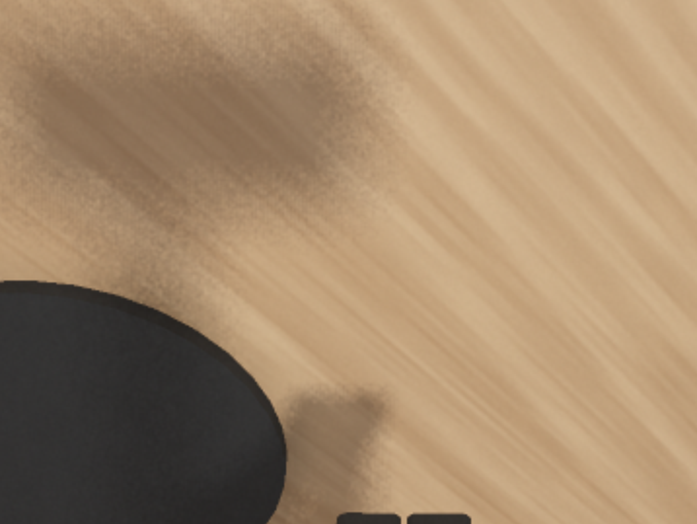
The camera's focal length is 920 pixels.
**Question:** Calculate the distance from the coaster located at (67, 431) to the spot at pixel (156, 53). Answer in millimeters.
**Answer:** 99 mm

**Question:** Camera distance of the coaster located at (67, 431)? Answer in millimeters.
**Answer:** 216 mm

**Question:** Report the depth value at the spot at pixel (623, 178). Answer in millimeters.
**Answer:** 168 mm

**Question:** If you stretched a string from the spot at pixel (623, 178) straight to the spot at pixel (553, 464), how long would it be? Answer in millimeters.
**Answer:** 82 mm

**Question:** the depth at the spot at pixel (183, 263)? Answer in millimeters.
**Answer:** 188 mm

